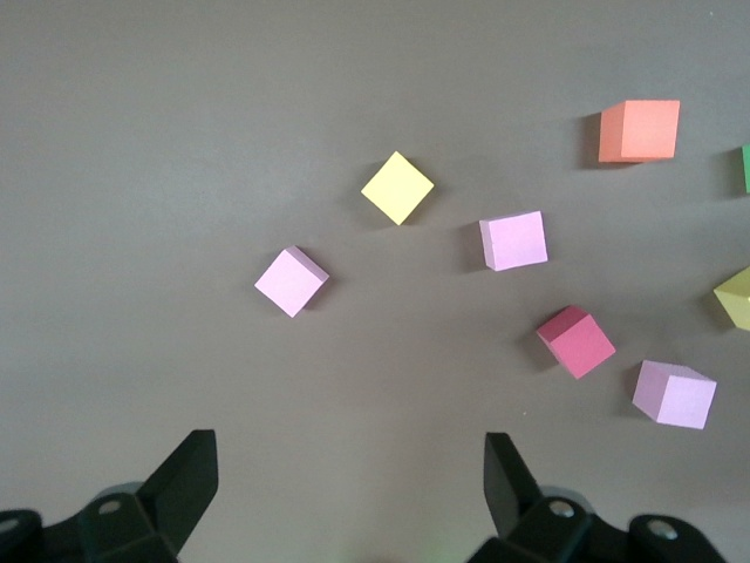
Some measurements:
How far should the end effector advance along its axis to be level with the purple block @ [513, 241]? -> 38.1 cm
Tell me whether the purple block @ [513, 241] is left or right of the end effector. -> right
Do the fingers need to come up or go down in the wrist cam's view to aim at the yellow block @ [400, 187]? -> up
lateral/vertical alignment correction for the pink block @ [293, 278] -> left: 9.3 cm; up: 3.7 cm
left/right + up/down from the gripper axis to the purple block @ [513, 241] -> right: 16.9 cm; up: 8.3 cm
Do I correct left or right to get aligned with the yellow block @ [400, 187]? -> right
